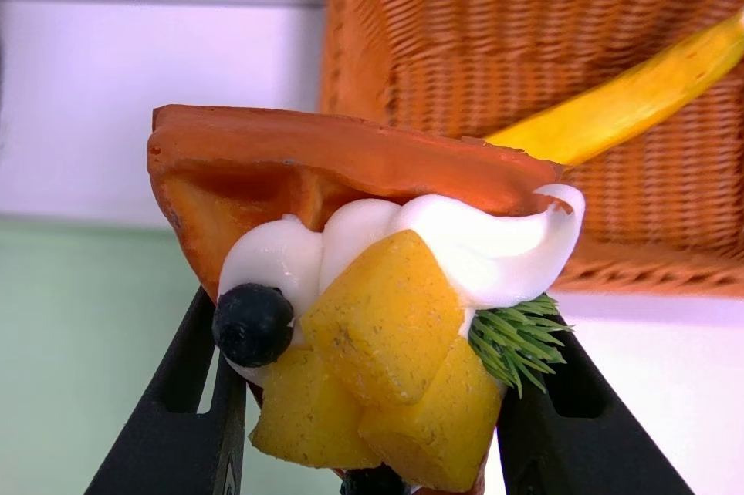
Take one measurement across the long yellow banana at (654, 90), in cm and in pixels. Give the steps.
Real span ≈ 3.3 cm
Edge pixels: (641, 63), (668, 116)
Span in the image = √((668 − 641)² + (116 − 63)²) = 59 px
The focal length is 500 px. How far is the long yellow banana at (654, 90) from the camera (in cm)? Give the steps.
Depth = focal length × real span ÷ span in the image = 500 × 3.3 ÷ 59 = 28.0 cm
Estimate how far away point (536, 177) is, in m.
0.094
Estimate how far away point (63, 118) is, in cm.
35.0
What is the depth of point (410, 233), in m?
0.083
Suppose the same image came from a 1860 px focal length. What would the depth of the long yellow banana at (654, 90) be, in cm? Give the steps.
Depth = focal length × real span ÷ span in the image = 1860 × 3.3 ÷ 59 = 104.0 cm
